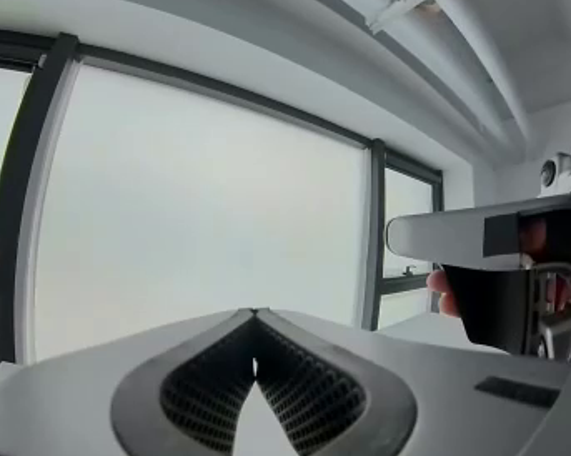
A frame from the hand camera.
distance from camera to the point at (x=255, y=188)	1.076 meters
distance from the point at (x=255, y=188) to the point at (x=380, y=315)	1.116 meters
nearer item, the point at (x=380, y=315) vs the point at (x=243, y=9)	the point at (x=243, y=9)
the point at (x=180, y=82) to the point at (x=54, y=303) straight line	0.952 meters
